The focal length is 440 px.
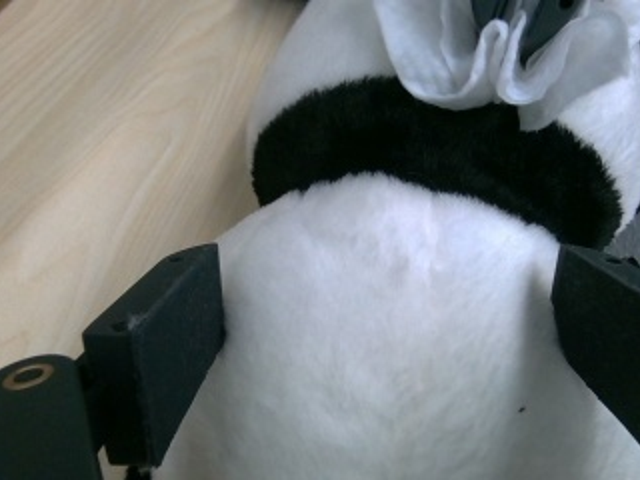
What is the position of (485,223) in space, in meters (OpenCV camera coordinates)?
(0.040, -0.004, 0.104)

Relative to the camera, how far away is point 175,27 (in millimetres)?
276

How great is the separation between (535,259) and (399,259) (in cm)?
3.0

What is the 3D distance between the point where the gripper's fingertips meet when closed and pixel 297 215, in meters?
0.027

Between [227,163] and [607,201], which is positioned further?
[227,163]

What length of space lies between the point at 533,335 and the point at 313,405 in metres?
0.051

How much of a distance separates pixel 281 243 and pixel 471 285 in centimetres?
4.8

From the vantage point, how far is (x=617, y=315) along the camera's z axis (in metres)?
0.073

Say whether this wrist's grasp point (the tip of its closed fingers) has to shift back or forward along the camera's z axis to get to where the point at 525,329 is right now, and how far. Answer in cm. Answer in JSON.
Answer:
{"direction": "back", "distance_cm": 2.7}

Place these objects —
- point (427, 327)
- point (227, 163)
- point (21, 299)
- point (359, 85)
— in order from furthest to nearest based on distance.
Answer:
point (227, 163), point (21, 299), point (359, 85), point (427, 327)

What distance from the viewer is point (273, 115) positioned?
5.47 inches

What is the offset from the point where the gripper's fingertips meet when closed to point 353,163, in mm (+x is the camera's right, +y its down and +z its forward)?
(-8, -28, 5)

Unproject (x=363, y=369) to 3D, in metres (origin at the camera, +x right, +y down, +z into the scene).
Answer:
(0.010, 0.030, 0.099)

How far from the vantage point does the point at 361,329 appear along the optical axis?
0.329ft

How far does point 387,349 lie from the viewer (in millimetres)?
99

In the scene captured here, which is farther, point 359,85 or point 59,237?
point 59,237

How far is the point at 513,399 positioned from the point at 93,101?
241mm

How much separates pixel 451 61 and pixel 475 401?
0.268 ft

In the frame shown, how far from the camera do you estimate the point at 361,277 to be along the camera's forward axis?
102mm

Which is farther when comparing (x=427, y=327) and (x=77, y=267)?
(x=77, y=267)

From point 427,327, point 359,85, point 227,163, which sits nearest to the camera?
point 427,327

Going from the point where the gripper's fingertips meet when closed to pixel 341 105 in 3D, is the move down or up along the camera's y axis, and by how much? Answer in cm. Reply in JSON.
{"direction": "up", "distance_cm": 4.5}

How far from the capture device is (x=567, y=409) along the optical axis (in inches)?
3.34

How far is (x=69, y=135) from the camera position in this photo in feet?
0.728

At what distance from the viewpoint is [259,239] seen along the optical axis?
10.9cm

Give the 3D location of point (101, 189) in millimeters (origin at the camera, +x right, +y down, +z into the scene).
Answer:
(-102, -24, 210)
